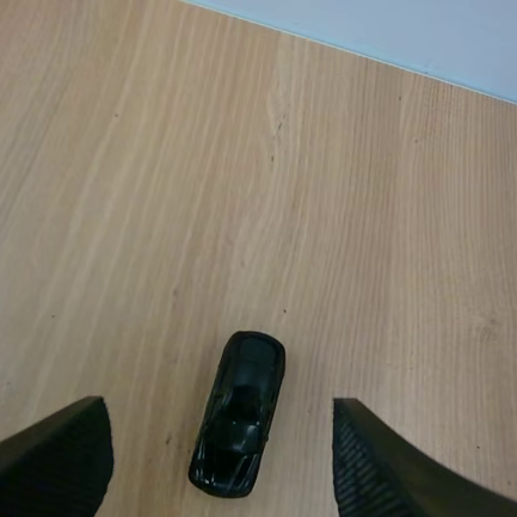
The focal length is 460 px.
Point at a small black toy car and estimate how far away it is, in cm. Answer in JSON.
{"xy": [238, 412], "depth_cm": 18.4}
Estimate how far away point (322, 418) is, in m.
0.212
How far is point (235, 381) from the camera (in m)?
0.189
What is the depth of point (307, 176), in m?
0.256
